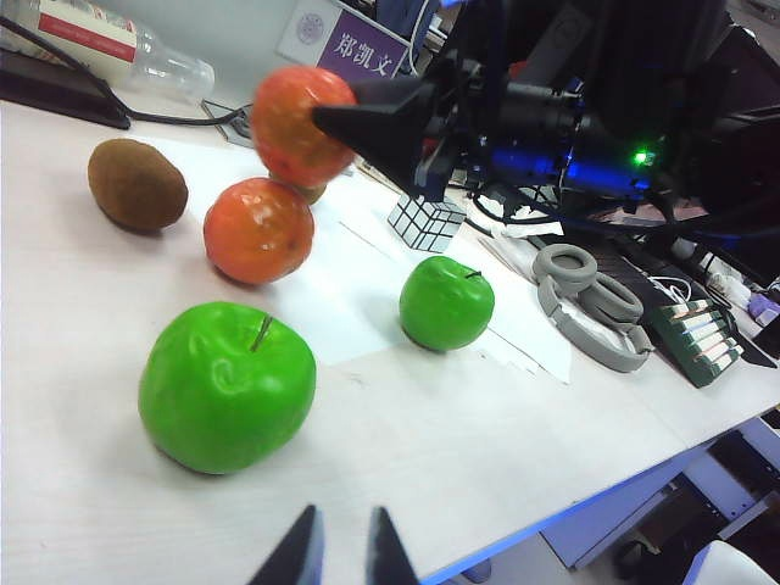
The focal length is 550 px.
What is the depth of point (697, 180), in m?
0.31
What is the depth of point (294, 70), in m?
0.35
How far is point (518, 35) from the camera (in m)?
1.05
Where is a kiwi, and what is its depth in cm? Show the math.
Location: (139, 189)
Opposite edges: (97, 147), (172, 222)
Size in the image = √((172 − 97)² + (222 − 147)²) = 106 px
True size ≈ 7.1 cm
Depth = focal length × true size ÷ size in the image = 550 × 7.1 ÷ 106 = 36.8 cm
